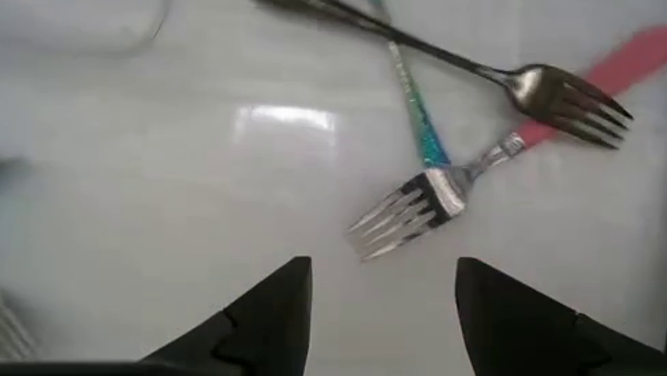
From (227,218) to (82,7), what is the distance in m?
0.141

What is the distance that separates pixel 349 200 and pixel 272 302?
161mm

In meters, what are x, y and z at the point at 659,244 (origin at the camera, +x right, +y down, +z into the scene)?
(0.175, 0.030, 0.230)

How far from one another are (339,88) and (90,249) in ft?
0.523

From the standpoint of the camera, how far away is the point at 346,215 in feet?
0.774

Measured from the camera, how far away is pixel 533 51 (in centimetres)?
23.8

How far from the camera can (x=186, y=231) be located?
23.7 centimetres

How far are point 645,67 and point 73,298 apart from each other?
329 mm

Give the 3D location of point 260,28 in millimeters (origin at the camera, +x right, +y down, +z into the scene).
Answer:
(-40, -87, 243)

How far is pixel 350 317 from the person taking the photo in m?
0.232

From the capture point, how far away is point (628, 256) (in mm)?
230

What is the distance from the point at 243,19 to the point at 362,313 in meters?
0.171

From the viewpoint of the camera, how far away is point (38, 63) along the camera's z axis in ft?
0.806

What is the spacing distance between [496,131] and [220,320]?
0.203m

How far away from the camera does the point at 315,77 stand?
0.241 meters

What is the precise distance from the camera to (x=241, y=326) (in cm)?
6.9

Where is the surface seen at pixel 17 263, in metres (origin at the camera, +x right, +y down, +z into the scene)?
(-0.170, 0.041, 0.239)

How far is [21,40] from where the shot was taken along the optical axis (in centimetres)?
24.7
